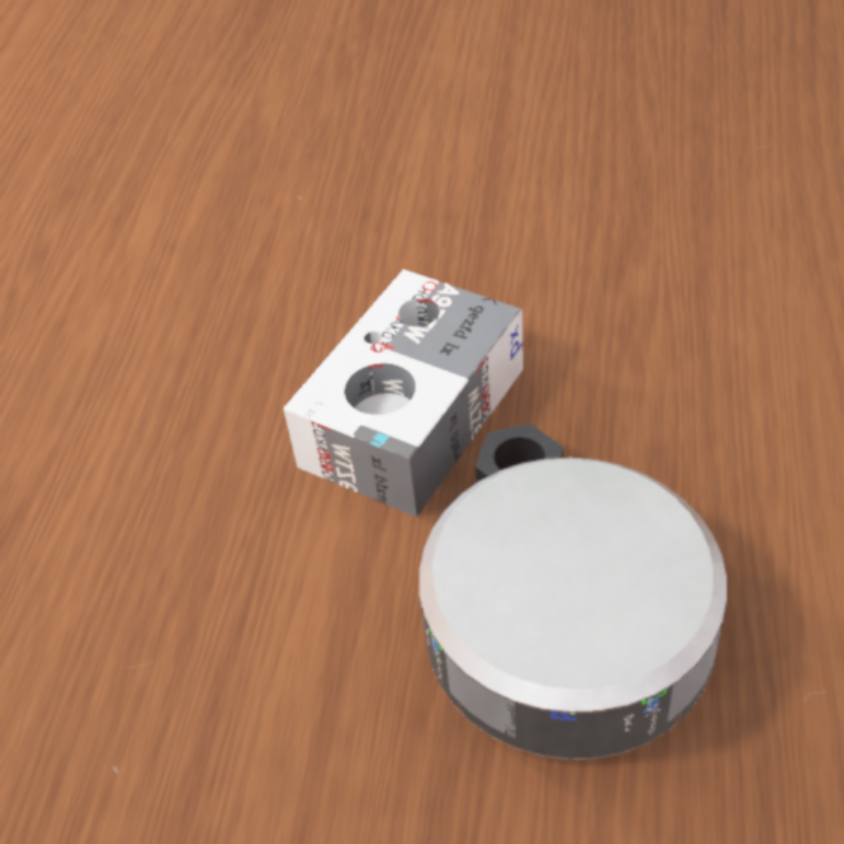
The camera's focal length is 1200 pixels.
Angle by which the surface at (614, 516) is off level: 0°
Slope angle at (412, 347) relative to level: 0°
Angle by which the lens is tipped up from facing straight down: 42°
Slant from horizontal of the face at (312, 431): 90°
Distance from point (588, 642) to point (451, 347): 12 cm
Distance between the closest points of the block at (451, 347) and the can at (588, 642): 2 cm
